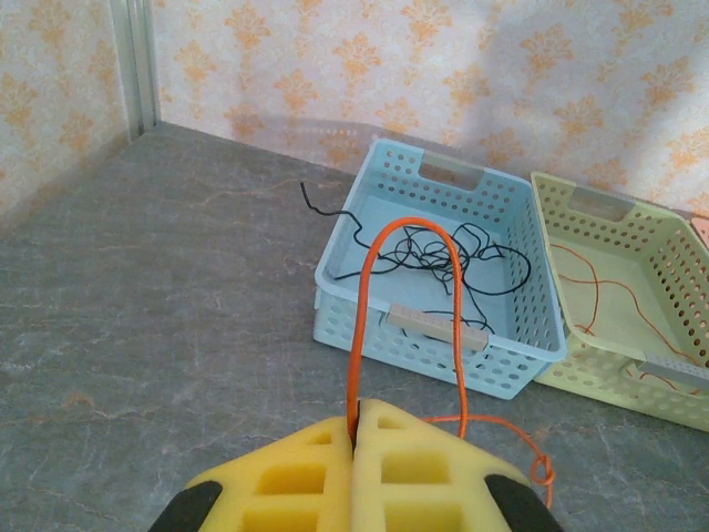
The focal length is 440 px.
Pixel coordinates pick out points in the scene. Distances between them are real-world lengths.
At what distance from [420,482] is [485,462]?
1.2cm

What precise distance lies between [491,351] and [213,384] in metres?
0.23

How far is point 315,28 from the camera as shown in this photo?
1.740 ft

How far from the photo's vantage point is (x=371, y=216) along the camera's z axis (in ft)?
1.84

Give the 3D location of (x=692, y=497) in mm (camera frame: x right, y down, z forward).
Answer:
(288, 192, 363)

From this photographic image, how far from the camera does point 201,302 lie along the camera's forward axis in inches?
16.29

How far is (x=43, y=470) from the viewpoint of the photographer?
28.6 cm

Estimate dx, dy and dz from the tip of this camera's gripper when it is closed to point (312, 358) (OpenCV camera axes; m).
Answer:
(-0.034, 0.048, 0.298)

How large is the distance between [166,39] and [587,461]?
2.225 feet

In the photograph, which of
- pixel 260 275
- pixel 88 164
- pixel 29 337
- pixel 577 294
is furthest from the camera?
pixel 88 164

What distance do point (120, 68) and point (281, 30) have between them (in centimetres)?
22.4

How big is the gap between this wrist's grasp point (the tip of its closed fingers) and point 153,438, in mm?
278

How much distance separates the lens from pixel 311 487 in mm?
72

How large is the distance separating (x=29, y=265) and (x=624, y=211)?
0.69 metres

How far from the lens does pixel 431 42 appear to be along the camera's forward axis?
0.52 metres

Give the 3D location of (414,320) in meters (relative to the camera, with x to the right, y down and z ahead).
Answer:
(0.050, 0.041, 0.334)

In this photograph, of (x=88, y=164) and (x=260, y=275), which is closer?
(x=260, y=275)

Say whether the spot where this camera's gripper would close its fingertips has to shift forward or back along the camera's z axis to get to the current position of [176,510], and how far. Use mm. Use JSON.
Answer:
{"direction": "back", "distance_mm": 36}

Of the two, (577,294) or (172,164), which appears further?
(172,164)

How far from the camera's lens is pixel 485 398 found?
396 millimetres

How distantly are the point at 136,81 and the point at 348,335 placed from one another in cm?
47.4

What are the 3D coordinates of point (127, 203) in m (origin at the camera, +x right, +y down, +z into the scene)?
(-0.254, -0.073, 0.498)

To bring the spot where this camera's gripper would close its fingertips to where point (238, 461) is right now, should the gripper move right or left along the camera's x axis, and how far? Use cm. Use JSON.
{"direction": "left", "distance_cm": 1.9}

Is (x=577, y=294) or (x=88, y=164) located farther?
(x=88, y=164)

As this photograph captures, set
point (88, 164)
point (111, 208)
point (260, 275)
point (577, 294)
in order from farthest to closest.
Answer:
point (88, 164), point (577, 294), point (111, 208), point (260, 275)

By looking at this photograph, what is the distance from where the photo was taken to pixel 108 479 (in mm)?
290

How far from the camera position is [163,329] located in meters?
0.38
